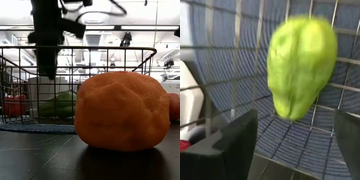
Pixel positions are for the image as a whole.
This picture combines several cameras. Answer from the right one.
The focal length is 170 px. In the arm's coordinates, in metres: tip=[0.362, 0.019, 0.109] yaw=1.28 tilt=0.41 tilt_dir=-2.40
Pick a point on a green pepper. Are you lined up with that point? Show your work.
Green pepper: at (301, 67)
Going straight down, the gripper lands at: (310, 101)
Offset right in the picture ≈ -0.005 m
Offset up in the picture ≈ 0.031 m
Picture right, in the arm's axes = (cos(yaw), sin(yaw)) = (cos(1.28), sin(1.28)) = (0.287, 0.958)
Picture up, in the arm's axes = (-sin(yaw), cos(yaw)) = (-0.958, 0.287)
Move = offset right × picture right + offset up × picture up = -0.005 × (0.287, 0.958) + 0.031 × (-0.958, 0.287) = (-0.031, 0.004) m
Target = tip + move = (0.362, 0.019) + (-0.031, 0.004) = (0.331, 0.023) m
Length of the move = √((-0.031)² + 0.004²) = 0.031 m
Lined up (within 0.02 m)? 0.031 ≥ 0.02, so no
